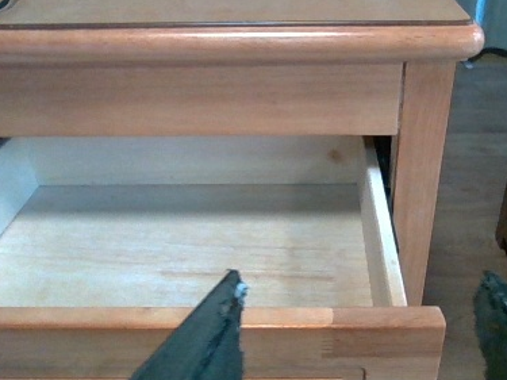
**Find the depth of the drawer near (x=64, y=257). No need to be exact.**
46 cm

**Tell me whether the drawer is left or right of the end effector.**
left

